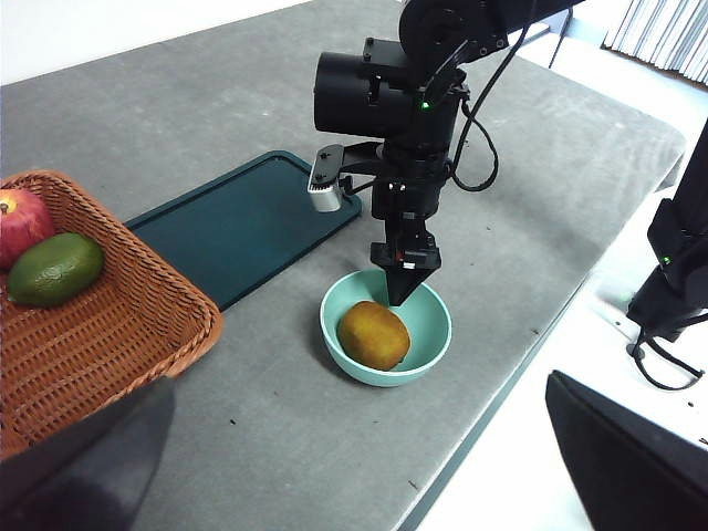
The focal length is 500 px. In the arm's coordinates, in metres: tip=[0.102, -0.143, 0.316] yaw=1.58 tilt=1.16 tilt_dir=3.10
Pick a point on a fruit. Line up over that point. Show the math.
Fruit: pixel (372, 334)
Spot straight below the gripper: below the picture
Gap right in the picture ≈ 0.035 m
Gap up in the picture ≈ 0.218 m
Picture right, in the arm's axes = (cos(yaw), sin(yaw)) = (cos(1.58), sin(1.58)) = (-0.009, 1.000)
Picture up, in the arm's axes = (-sin(yaw), cos(yaw)) = (-1.000, -0.009)
Move = gap right × picture right + gap up × picture up = 0.035 × (-0.009, 1.000) + 0.218 × (-1.000, -0.009) = (-0.218, 0.033) m
New position = tip + move = (0.102, -0.143) + (-0.218, 0.033) = (-0.116, -0.110) m
Length of the move = √((-0.218)² + 0.033²) = 0.220 m
Lined up before moving (within 0.02 m)? 0.220 ≥ 0.02, so no
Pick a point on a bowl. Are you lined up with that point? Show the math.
Bowl: pixel (424, 314)
Spot straight below the gripper: below the picture
Gap right in the picture ≈ 0.087 m
Gap up in the picture ≈ 0.251 m
Picture right, in the arm's axes = (cos(yaw), sin(yaw)) = (cos(1.58), sin(1.58)) = (-0.009, 1.000)
Picture up, in the arm's axes = (-sin(yaw), cos(yaw)) = (-1.000, -0.009)
Move = gap right × picture right + gap up × picture up = 0.087 × (-0.009, 1.000) + 0.251 × (-1.000, -0.009) = (-0.252, 0.085) m
New position = tip + move = (0.102, -0.143) + (-0.252, 0.085) = (-0.150, -0.058) m
Length of the move = √((-0.252)² + 0.085²) = 0.266 m
Lined up (within 0.02 m)? 0.266 ≥ 0.02, so no
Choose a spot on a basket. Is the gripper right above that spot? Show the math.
Basket: pixel (141, 325)
Spot straight below the gripper: below the picture
Gap right in the picture ≈ -0.178 m
Gap up in the picture ≈ 0.232 m
Picture right, in the arm's axes = (cos(yaw), sin(yaw)) = (cos(1.58), sin(1.58)) = (-0.009, 1.000)
Picture up, in the arm's axes = (-sin(yaw), cos(yaw)) = (-1.000, -0.009)
Move = gap right × picture right + gap up × picture up = -0.178 × (-0.009, 1.000) + 0.232 × (-1.000, -0.009) = (-0.230, -0.180) m
New position = tip + move = (0.102, -0.143) + (-0.230, -0.180) = (-0.128, -0.323) m
Length of the move = √((-0.230)² + (-0.180)²) = 0.292 m
Lined up (within 0.02 m)? 0.292 ≥ 0.02, so no
